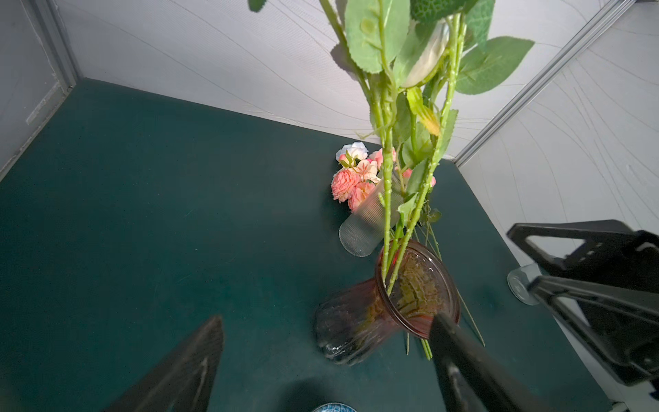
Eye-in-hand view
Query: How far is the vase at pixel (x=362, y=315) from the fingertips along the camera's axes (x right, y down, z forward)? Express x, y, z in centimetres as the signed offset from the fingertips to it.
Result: (4.4, 7.9, 18.1)
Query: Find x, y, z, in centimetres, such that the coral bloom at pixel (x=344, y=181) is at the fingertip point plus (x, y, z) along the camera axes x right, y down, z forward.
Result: (4.0, -9.0, 41.5)
